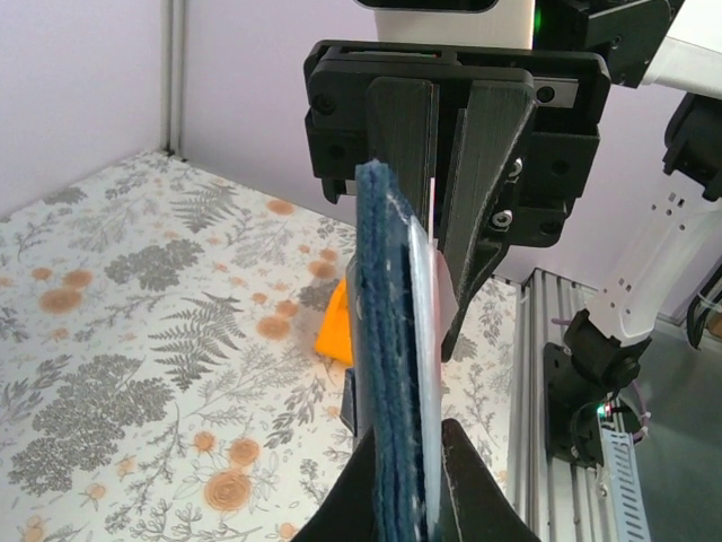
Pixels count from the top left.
### Depth comparison between the spot at (232, 289) and the spot at (142, 515): which is farther?
The spot at (232, 289)

### Camera-to-spot at (12, 66) range? A rough figure will do.
61 centimeters

### So how far away from us is the spot at (94, 329) in this picture? A rough figure will do.
57 centimeters

### Find the distance between the spot at (225, 97) and the camera. A rough figure will do.
89 centimeters

### Tell which is farther away: the spot at (563, 494) or the spot at (193, 269).
The spot at (193, 269)

### I'm wondering how far the spot at (225, 97) is from the spot at (94, 329). A rough figure will do.
49 centimeters

